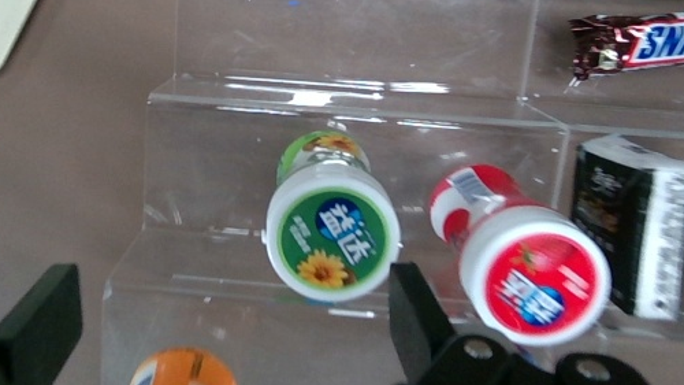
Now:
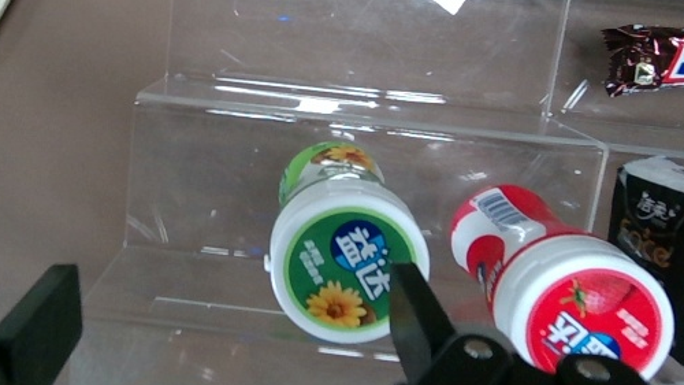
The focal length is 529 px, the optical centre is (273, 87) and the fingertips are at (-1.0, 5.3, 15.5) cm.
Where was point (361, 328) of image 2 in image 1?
[344, 288]
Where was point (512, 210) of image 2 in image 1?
[480, 186]
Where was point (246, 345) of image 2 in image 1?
[251, 307]
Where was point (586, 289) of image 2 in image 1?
[532, 250]
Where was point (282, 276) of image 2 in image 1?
[276, 246]
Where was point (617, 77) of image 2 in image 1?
[584, 63]
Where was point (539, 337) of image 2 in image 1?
[494, 291]
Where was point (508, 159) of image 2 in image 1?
[481, 141]
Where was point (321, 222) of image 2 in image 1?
[308, 200]
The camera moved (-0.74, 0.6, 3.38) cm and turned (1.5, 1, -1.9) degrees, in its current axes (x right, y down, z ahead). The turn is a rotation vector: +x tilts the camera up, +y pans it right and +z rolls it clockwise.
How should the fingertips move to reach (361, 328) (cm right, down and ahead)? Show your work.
In image 1: (344, 288)
Lens distortion: small
With the camera's turn undone = (344, 288) rotated by (-1.5, -1, 1.9) degrees = (328, 306)
Disparity in x = 328 - 361 = -33 px
Pixels from centre = 328 - 273 = 55 px
Depth = (focal length * move right - pixels from centre * move ahead) / disparity = (529 * (-0.74) - 55 * 3.38) / (-33) = (-391.46 - 185.9) / (-33) = -577.36 / (-33) = 17.5 cm
Right of the camera = (x - centre x) * depth / focal length = (361 - 273) * 17.5 / 529 = 2.9 cm
Down from the camera = (y - centre y) * depth / focal length = (328 - 87) * 17.5 / 529 = 8.0 cm
From the fingertips = (right, down, depth) - fingertips = (2.9, 8.0, 17.5) - (-1.0, 5.3, 15.5) = (3.9, 2.7, 2.0) cm
Between the fingers? no
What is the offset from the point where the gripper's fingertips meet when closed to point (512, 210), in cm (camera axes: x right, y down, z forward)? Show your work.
In image 1: (480, 186)
Lens distortion: small
With the camera's turn undone = (480, 186) rotated by (-1.5, -1, 1.9) degrees = (467, 206)
Disparity in x = 467 - 512 = -45 px
Pixels from centre = 467 - 273 = 194 px
Depth = (focal length * move right - pixels from centre * move ahead) / disparity = (529 * (-0.74) - 194 * 3.38) / (-45) = (-391.46 - 655.72) / (-45) = -1047.18 / (-45) = 23.3 cm
Right of the camera = (x - centre x) * depth / focal length = (512 - 273) * 23.3 / 529 = 10.5 cm
Down from the camera = (y - centre y) * depth / focal length = (210 - 87) * 23.3 / 529 = 5.4 cm
From the fingertips = (right, down, depth) - fingertips = (10.5, 5.4, 23.3) - (-1.0, 5.3, 15.5) = (11.5, 0.1, 7.8) cm
Between the fingers? no
